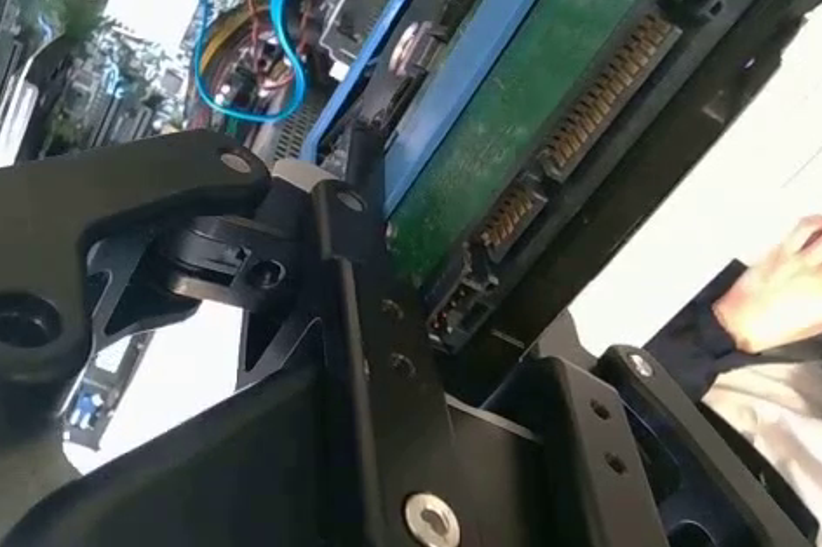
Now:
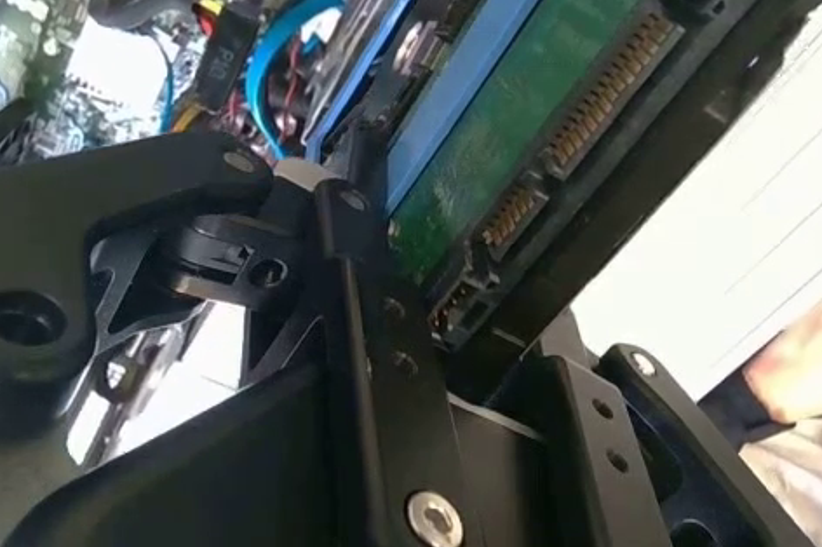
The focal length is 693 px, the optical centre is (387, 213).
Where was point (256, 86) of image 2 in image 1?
[278, 10]
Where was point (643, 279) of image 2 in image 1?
hidden
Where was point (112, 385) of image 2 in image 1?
hidden
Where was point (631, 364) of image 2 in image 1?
on the gripper
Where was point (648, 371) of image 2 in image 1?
on the gripper
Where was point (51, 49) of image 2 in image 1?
out of view
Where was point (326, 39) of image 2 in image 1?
out of view
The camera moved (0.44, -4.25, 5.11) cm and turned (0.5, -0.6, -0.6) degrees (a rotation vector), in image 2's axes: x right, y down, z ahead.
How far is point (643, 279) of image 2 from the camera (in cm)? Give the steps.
In image 1: hidden, so can't triangulate
Depth ~ 44.1 cm
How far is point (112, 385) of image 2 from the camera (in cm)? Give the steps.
In image 1: hidden, so can't triangulate
Depth ~ 40.3 cm
